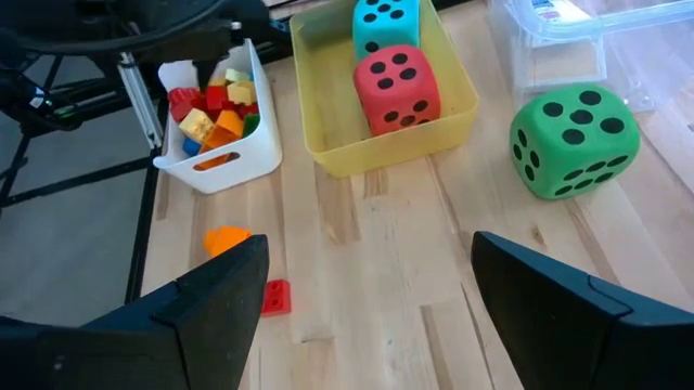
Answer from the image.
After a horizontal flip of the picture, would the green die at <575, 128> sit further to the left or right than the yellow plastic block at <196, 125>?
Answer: Left
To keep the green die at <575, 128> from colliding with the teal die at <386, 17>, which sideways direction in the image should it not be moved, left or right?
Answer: Left
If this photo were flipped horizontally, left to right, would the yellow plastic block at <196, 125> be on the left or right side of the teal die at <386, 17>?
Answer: Right
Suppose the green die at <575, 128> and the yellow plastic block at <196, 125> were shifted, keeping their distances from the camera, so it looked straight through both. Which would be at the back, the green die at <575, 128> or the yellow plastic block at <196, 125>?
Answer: The yellow plastic block
